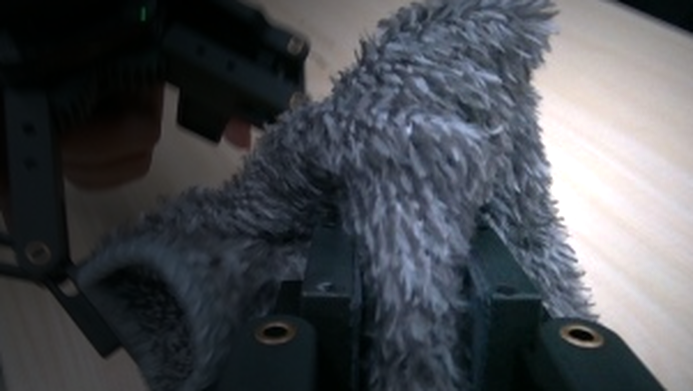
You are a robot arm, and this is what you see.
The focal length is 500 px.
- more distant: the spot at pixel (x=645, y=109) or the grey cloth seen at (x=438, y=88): spot at pixel (x=645, y=109)
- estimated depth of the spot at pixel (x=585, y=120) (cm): 37.4
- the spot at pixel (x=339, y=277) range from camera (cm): 7.6
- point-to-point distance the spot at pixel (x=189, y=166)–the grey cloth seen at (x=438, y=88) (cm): 26.2
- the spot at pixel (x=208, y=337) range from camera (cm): 8.8
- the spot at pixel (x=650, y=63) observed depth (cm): 44.4
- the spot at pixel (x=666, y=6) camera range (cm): 144.8
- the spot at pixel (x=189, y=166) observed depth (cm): 32.0
